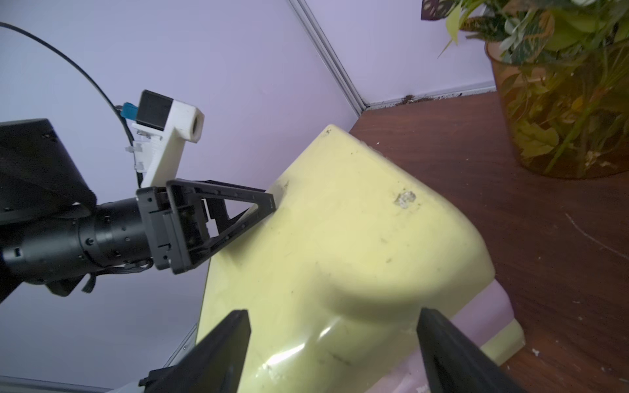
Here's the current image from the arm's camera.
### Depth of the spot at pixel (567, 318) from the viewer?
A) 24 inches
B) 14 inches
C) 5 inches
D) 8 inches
D)

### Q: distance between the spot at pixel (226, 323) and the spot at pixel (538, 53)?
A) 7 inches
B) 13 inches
B)

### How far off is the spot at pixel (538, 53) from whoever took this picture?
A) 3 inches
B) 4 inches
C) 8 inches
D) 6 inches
C)

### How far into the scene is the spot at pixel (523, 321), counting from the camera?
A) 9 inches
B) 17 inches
A)

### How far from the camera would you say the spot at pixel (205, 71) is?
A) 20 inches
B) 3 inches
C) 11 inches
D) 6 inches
A)

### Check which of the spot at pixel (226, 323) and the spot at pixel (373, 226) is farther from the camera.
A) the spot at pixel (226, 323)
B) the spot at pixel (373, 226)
B)

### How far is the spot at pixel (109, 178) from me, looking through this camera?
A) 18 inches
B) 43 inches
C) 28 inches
A)

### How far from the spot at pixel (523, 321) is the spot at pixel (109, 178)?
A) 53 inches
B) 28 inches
B)

